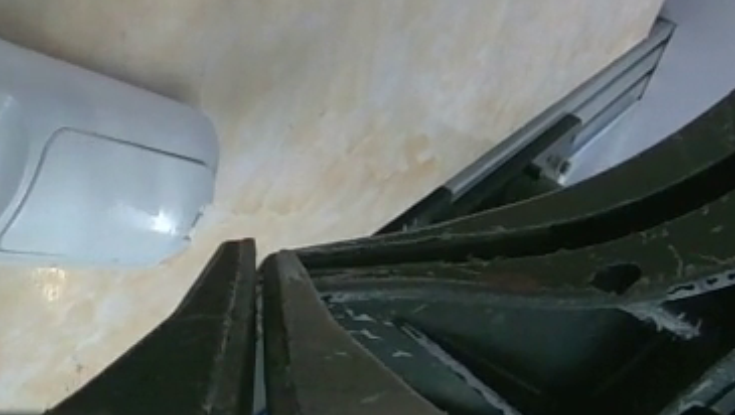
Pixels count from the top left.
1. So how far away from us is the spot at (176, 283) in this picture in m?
0.274
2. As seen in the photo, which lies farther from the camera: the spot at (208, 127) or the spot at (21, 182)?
spot at (208, 127)
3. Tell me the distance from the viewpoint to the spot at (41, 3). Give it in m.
0.165
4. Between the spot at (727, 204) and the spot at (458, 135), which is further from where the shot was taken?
spot at (458, 135)
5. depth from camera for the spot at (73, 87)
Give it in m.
0.163
